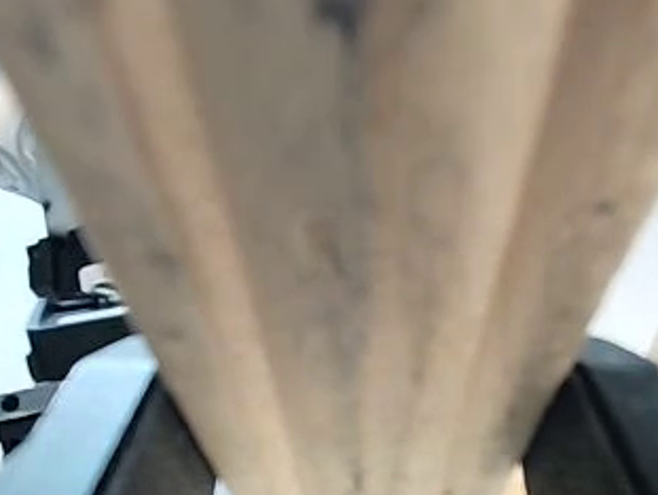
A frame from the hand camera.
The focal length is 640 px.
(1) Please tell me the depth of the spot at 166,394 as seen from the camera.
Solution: 70 millimetres
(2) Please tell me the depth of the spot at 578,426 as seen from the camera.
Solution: 66 millimetres
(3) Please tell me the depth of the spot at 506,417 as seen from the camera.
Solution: 73 millimetres
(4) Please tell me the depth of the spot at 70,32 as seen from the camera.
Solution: 48 millimetres
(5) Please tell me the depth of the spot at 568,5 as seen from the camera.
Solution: 48 millimetres
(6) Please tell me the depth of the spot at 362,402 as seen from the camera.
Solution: 67 millimetres
